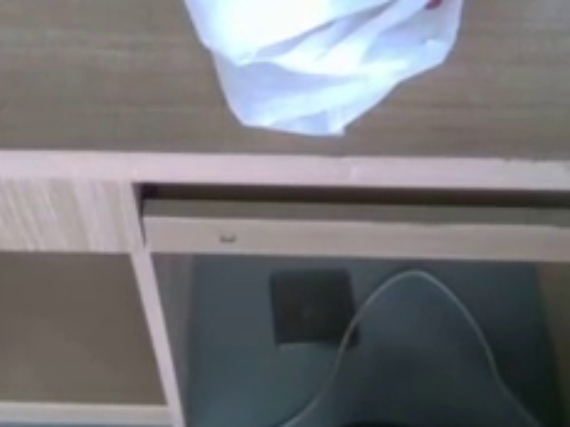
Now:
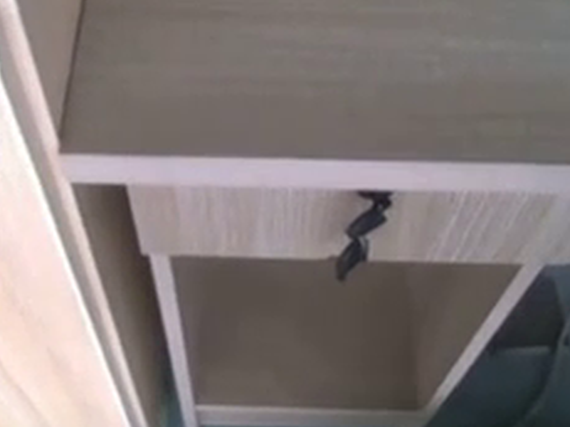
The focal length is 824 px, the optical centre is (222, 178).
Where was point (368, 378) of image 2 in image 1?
[129, 373]
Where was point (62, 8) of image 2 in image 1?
out of view
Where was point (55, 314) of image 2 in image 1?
out of view
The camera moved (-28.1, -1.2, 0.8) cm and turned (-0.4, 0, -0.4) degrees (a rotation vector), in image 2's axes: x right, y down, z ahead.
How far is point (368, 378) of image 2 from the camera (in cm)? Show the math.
Match in image 1: (129, 373)
Lens distortion: small
Corrected for the turn = (129, 373) rotated by (0.4, 0, 0.4) degrees = (128, 366)
Shift in x = 128 - 368 = -240 px
Pixels from centre = 128 - 222 = -94 px
Depth = (focal length * move right - pixels from centre * move ahead) / shift = (824 * (-28.1) - (-94) * 0.8) / (-240) = (-23154.4 - (-75.2)) / (-240) = -23079.2 / (-240) = 96.2 cm
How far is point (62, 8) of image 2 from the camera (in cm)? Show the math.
Match in image 1: out of view, so can't triangulate
Estimated depth ≈ 42.7 cm
